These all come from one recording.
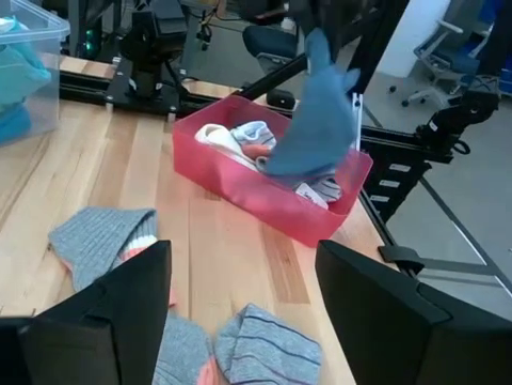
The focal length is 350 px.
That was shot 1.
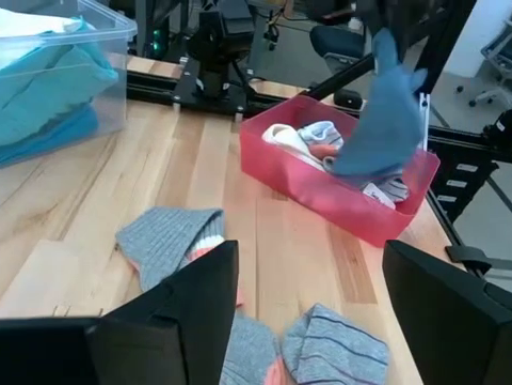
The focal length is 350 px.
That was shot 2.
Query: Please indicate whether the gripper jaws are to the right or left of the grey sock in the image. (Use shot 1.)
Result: right
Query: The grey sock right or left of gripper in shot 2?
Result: left
